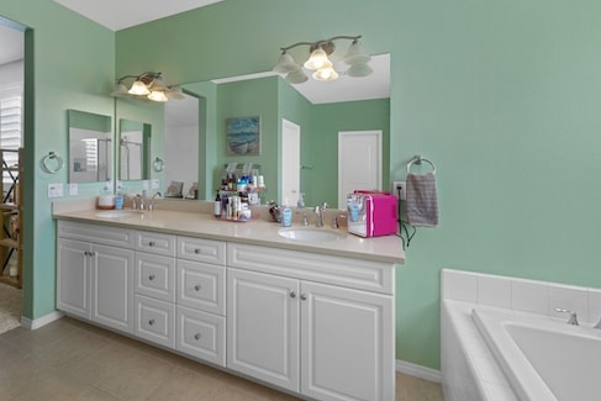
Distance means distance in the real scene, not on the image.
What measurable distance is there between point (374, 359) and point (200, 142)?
6.22ft

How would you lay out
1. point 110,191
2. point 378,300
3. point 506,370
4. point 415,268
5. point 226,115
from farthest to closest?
point 110,191 > point 226,115 > point 415,268 > point 378,300 > point 506,370

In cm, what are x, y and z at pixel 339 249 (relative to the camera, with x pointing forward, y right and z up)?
(140, 17, -22)

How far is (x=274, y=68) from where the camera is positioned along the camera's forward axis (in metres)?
1.85

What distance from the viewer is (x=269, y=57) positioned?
1.99 metres

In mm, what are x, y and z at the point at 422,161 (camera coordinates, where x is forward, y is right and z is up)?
(1780, 697, 244)

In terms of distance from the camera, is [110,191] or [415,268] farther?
[110,191]

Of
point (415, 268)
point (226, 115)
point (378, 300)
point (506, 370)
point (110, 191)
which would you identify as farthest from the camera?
point (110, 191)

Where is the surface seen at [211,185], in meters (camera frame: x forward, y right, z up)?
(2.29, -0.75, 0.13)

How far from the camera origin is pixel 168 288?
1.75m

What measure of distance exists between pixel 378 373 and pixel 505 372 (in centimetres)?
49

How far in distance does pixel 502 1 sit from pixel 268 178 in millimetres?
1676

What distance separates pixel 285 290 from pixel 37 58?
8.11ft

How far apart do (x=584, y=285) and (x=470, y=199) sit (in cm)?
63

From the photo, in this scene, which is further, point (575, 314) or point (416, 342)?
point (416, 342)

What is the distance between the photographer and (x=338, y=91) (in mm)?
1949

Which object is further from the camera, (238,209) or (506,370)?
(238,209)

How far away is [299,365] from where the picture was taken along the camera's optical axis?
1.53 m

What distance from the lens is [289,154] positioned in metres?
2.06

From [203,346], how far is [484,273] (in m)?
1.64

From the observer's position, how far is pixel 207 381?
1.69 m

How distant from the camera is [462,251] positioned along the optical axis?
5.82 ft

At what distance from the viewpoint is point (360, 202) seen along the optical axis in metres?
1.70
